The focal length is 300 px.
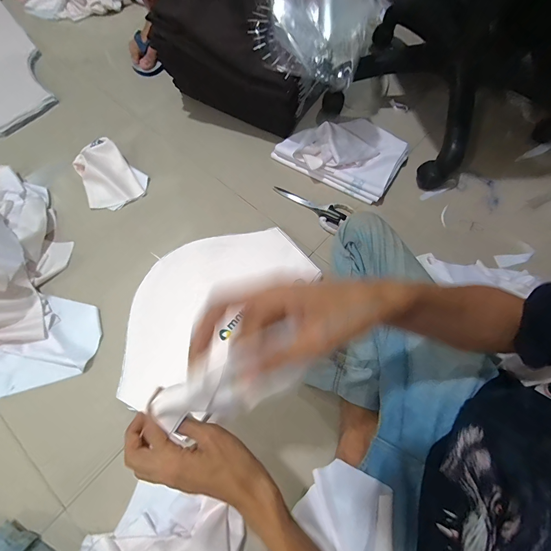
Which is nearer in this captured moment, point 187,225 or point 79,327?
point 79,327

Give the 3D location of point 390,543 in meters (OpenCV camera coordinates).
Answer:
(0.137, 0.320, 0.361)

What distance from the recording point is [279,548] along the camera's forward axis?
0.269 m

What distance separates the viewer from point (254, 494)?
0.925 ft

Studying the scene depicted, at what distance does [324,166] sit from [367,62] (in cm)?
39.4

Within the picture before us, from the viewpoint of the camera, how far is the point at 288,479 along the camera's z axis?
0.480 metres

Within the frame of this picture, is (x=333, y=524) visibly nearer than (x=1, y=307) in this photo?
Yes

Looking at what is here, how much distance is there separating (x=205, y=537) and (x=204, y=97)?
0.894m

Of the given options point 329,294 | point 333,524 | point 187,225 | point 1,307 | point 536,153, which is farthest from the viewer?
point 536,153

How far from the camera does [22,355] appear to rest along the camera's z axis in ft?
1.792

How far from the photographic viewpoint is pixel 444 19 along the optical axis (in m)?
0.960

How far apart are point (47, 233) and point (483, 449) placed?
0.828 m

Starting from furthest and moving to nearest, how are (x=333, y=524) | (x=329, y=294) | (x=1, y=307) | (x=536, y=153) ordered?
1. (x=536, y=153)
2. (x=1, y=307)
3. (x=333, y=524)
4. (x=329, y=294)

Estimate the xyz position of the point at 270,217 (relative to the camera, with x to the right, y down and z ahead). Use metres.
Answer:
(-0.012, -0.131, 0.682)

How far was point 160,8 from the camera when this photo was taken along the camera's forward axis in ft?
1.996

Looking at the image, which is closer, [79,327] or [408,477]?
[408,477]

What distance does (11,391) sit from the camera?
20.59 inches

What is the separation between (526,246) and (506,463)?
543mm

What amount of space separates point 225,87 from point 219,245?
1.217ft

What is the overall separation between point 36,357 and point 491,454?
0.694 meters

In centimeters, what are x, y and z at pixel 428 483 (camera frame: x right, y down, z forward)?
(19.3, 26.3, 38.0)

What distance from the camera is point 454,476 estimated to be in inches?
12.82

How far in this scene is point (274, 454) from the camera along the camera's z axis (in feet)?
1.611
